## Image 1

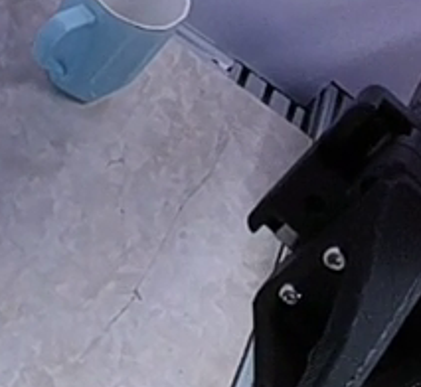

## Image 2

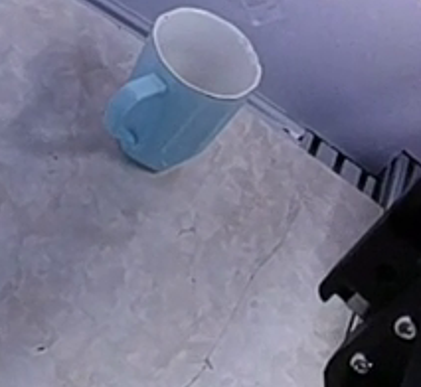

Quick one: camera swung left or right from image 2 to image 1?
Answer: right
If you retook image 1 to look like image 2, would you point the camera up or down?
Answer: up
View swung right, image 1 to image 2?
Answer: no
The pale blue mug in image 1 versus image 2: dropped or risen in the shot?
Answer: risen
